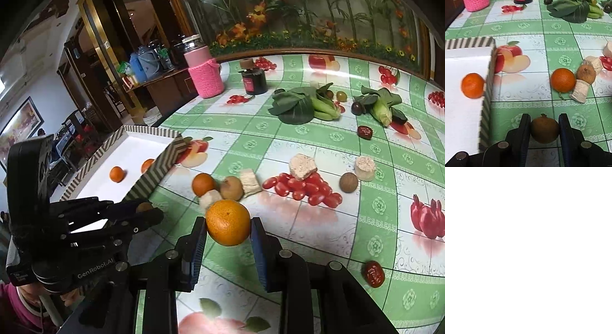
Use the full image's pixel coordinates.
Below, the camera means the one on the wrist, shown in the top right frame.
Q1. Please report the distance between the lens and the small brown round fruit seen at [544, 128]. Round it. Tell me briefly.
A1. From the lens, the small brown round fruit seen at [544, 128] is about 10 cm away.

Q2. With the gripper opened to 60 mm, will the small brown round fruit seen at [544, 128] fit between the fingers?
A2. yes

